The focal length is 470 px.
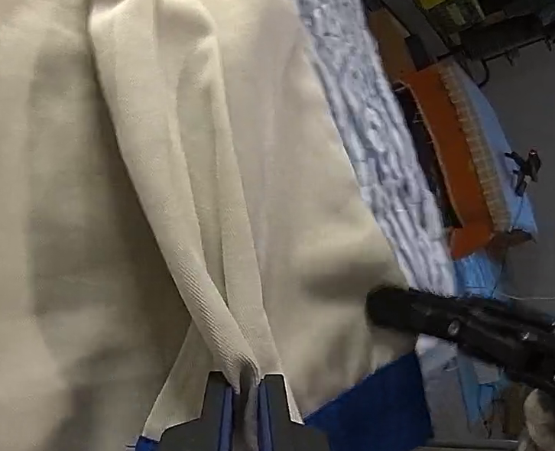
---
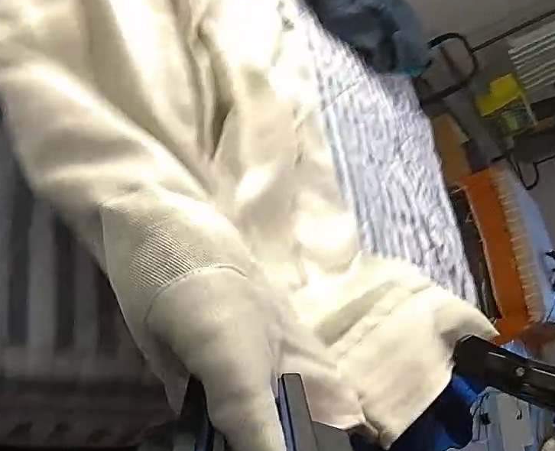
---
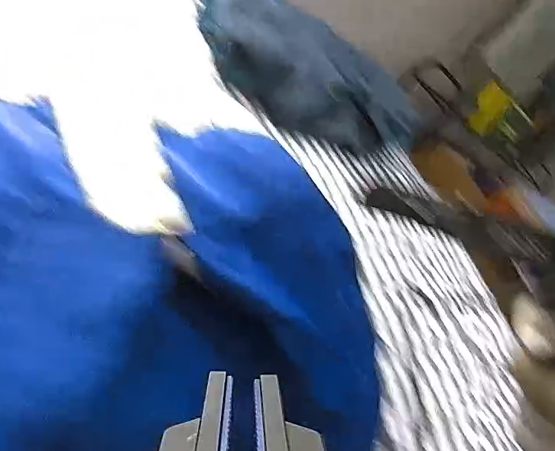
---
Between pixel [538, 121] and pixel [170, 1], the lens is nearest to pixel [170, 1].
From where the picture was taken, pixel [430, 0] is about 74.3 in away.
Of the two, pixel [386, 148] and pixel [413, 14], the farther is pixel [413, 14].
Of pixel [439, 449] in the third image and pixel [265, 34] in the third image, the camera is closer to pixel [439, 449] in the third image.
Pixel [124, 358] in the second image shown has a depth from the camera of 8.1 in.
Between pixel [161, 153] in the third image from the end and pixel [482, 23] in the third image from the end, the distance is 115.8 in.
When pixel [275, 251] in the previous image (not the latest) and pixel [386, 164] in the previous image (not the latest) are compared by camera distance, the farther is pixel [386, 164] in the previous image (not the latest).
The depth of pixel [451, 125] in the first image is 72.4 in.
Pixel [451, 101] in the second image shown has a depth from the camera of 92.2 in.
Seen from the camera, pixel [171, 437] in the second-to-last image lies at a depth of 3.3 in.
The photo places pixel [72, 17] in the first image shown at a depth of 6.6 in.
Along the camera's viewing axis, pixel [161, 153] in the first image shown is 5.7 in out.
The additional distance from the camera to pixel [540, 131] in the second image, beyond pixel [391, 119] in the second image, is 76.4 in.
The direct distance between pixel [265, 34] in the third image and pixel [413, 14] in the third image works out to 68.7 in.
